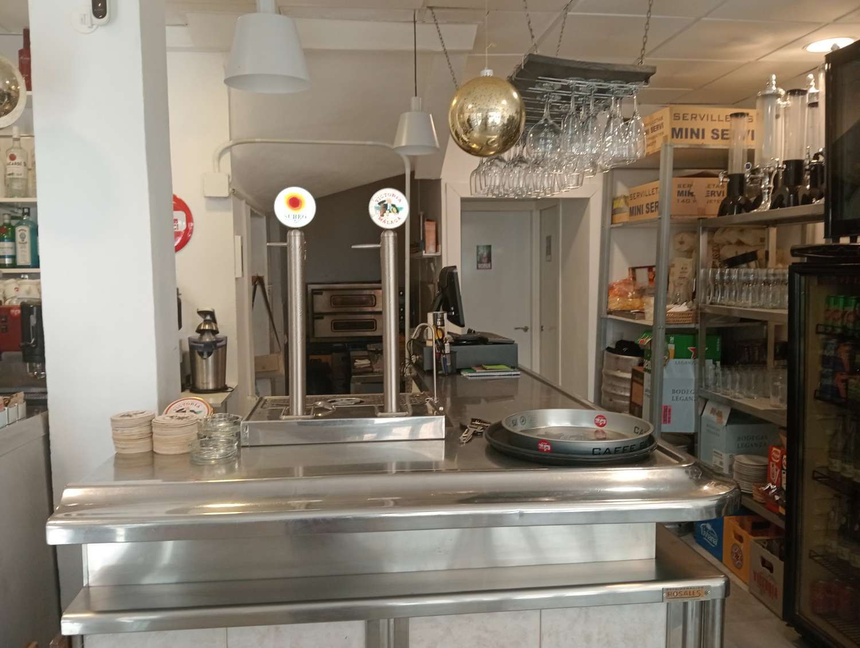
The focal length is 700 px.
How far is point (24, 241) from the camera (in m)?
3.09
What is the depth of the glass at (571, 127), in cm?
187.6
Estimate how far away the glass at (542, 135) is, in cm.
198.6
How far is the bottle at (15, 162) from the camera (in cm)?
293.6
